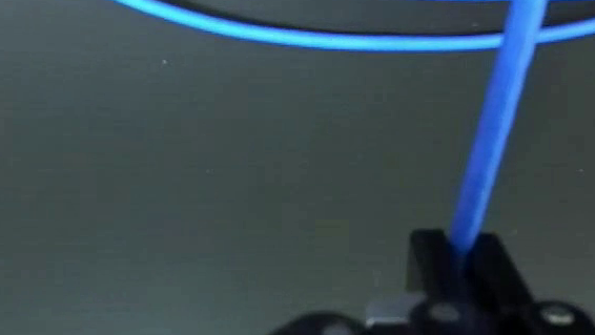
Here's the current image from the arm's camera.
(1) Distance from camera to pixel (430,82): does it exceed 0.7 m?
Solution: No.
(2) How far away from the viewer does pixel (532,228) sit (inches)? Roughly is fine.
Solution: 17
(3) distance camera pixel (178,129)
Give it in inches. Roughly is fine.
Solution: 14
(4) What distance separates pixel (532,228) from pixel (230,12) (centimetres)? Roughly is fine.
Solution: 21
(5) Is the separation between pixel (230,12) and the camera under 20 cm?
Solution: No.
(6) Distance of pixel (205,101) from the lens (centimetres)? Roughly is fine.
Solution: 35
